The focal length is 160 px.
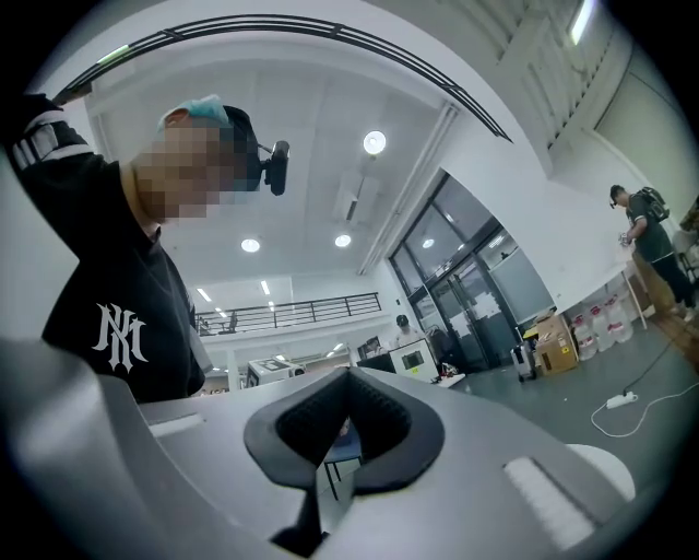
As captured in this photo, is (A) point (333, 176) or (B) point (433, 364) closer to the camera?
(B) point (433, 364)

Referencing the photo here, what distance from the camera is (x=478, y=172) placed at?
7.935 feet

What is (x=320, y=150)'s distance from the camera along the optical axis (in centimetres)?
348.9

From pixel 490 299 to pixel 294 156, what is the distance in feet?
18.765

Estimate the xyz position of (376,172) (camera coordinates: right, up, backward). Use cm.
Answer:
(78.6, 320.1, -413.6)

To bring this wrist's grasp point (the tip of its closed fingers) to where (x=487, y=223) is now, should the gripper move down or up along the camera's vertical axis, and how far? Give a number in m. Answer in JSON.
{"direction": "up", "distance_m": 1.319}

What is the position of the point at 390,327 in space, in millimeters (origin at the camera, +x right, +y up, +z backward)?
(1582, -1634, -6024)

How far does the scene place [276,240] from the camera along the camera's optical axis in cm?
528.1

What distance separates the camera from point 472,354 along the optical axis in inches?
129.19

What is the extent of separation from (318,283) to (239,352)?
11.903 ft

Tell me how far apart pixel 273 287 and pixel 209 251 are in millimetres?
3035

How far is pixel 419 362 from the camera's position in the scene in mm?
1481

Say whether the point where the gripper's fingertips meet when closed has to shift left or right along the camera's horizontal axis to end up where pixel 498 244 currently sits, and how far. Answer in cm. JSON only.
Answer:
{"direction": "right", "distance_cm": 307.1}

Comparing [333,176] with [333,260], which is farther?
[333,260]

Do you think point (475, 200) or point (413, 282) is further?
point (413, 282)

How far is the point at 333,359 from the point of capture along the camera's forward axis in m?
9.241

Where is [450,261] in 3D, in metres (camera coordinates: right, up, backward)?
(2.544, 0.562, -3.714)

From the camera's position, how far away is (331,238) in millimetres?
5799

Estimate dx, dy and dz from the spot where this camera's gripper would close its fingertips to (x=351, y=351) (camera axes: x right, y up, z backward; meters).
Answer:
(0.161, -4.170, -9.814)

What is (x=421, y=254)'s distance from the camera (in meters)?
4.784

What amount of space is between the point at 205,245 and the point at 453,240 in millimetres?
7560

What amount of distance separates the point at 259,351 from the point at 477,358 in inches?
234.60

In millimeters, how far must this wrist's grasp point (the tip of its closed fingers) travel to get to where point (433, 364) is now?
1762

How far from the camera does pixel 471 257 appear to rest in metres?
3.228

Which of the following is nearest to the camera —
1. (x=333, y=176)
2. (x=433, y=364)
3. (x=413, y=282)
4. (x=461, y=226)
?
(x=433, y=364)

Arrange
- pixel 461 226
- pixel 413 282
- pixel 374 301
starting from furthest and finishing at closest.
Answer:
pixel 374 301 > pixel 413 282 > pixel 461 226

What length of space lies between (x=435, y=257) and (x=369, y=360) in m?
3.736
